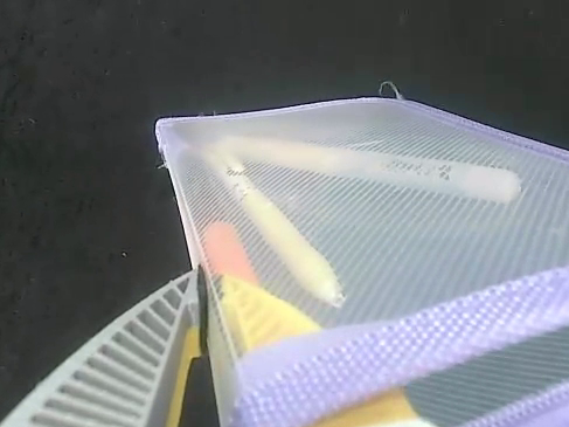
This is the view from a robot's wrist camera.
What is the distance between the camera and the point at x=140, y=219? ~25.9cm
Which of the point at x=563, y=35 or the point at x=0, y=222 is the shorter distance from the camera? the point at x=0, y=222
Compare the point at x=472, y=59 with the point at x=35, y=259: which one is closer to the camera? the point at x=35, y=259
What's the straight distance from the point at x=122, y=15 over to the point at x=472, y=59? ~18.7cm
does the point at x=122, y=15 sit further than 10cm away from the lens yes
What's the distance between the point at x=137, y=83 and the point at x=140, y=219? ~6.6cm
Tell me the distance from the viewpoint to the point at x=137, y=83. ~25.5cm
